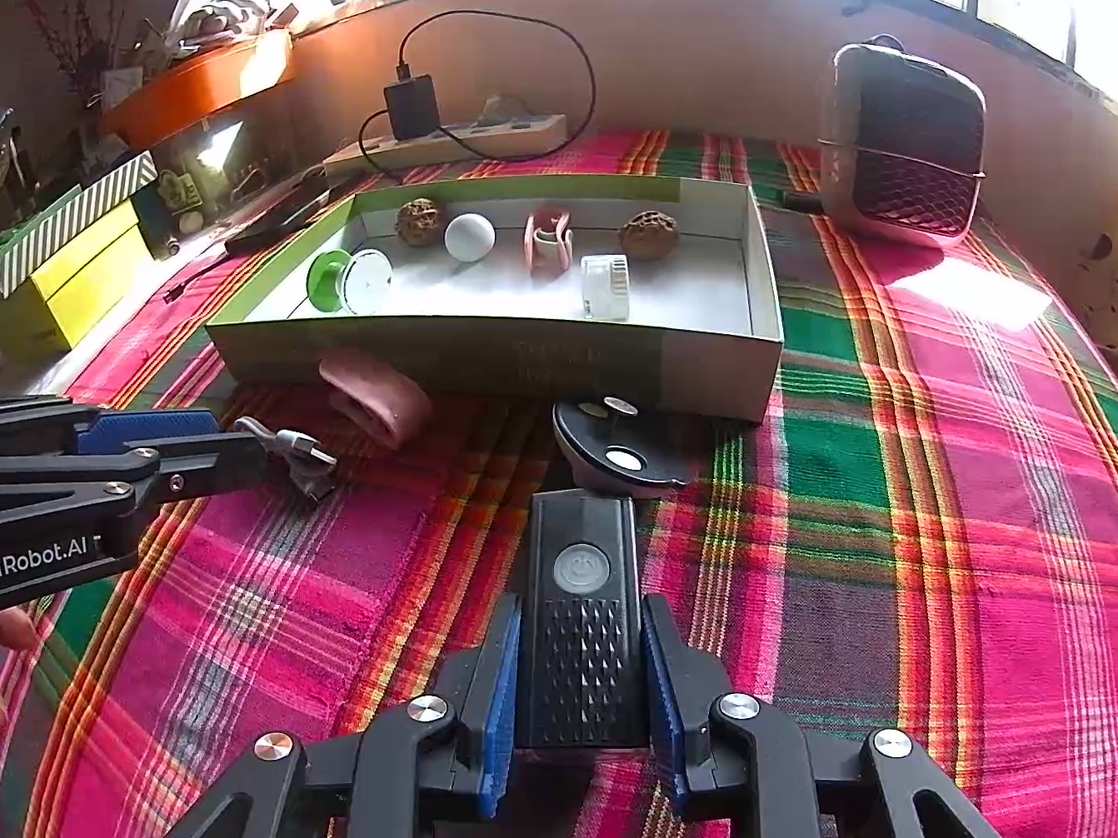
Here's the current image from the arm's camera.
Question: I need to know which is nearer the camera, the white ball at [470, 236] or the black remote.
Answer: Between the white ball at [470, 236] and the black remote, the one that comes first in depth is the black remote.

Question: I need to know which is nearer the camera, the box at [696, 345] or the round power button.
Answer: Between the box at [696, 345] and the round power button, the one that comes first in depth is the round power button.

Question: How far should the jaws open to grab the round power button?
Answer: The real-world width of the round power button is close to 0.5 inches.

Question: how wide would u say the black remote is
Answer: From the image, the width of the black remote is estimated at 1.0 inches.

